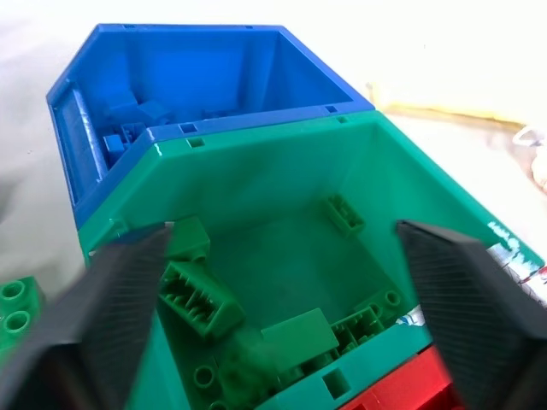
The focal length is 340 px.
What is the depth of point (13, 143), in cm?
23.2
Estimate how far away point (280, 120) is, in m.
0.18
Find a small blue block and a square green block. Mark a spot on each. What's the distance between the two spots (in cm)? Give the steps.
Small blue block: at (155, 114), depth ≈ 23.4 cm
Square green block: at (304, 336), depth ≈ 15.9 cm
Gap across the image ≈ 15.8 cm
Depth gap = 23.4 - 15.9 = 7.5 cm
Total distance = √(gap across the image² + depth gap²) = √(15.8² + 7.5²) = 17.5 cm
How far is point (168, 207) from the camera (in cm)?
16.5
